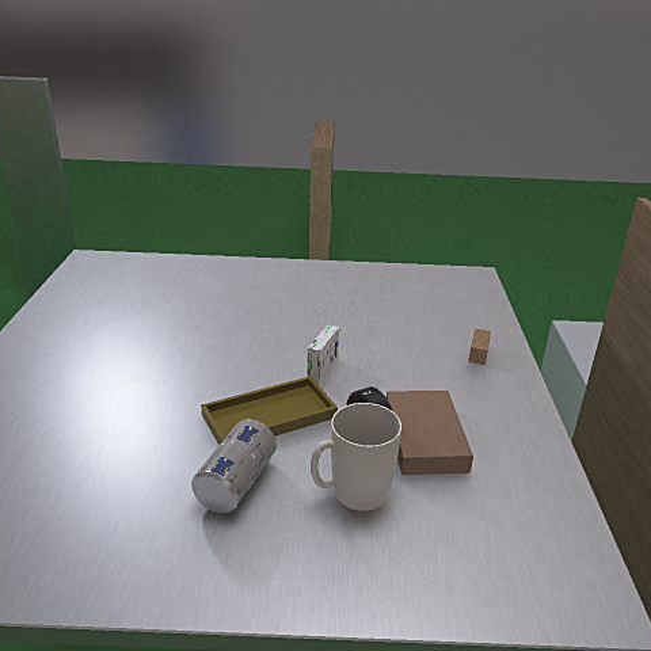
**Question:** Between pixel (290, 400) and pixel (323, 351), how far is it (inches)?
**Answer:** 4

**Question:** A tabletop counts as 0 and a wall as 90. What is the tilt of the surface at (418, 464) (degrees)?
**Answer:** 89

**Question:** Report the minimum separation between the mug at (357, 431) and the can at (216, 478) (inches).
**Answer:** 3

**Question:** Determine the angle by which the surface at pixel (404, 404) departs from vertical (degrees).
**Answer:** 90

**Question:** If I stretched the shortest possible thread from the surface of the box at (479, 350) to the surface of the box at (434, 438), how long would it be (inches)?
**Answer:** 6

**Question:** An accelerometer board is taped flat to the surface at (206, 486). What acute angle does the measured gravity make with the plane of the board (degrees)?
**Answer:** 0

